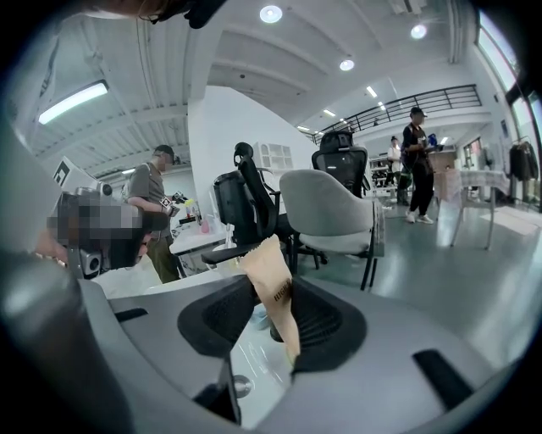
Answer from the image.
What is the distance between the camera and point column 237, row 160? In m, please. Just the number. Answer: 1.02
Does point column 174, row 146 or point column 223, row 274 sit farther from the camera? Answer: point column 174, row 146
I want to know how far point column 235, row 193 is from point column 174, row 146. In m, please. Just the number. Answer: 3.25
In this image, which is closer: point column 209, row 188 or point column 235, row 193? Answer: point column 235, row 193
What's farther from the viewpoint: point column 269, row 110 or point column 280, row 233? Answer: point column 269, row 110
